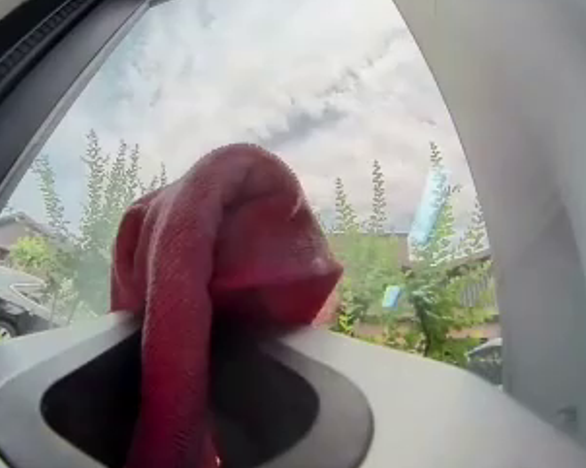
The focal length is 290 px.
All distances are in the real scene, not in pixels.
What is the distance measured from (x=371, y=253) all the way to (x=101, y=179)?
8.401ft

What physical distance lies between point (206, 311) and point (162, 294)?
13 mm

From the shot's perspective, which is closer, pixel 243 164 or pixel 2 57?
pixel 243 164

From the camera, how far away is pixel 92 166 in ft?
7.885

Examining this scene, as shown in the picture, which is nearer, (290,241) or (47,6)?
(290,241)

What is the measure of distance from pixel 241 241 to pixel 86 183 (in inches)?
122.79

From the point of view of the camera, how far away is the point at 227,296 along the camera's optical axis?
0.087 m

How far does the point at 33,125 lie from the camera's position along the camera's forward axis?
0.220 meters

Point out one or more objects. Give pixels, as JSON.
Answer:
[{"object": "window glass", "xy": [330, 115]}]

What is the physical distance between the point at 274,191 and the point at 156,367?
64 mm

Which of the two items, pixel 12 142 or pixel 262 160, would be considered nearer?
pixel 262 160

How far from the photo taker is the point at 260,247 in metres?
0.087

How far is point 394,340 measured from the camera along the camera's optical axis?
2181mm

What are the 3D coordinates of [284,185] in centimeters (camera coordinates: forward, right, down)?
(9.5, -0.2, -1.5)

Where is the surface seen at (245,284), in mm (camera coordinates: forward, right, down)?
(85, -13, 15)

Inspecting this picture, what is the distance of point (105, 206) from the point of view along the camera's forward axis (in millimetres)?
2548

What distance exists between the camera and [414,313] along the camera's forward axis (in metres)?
1.988

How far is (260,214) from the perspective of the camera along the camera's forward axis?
0.091 metres
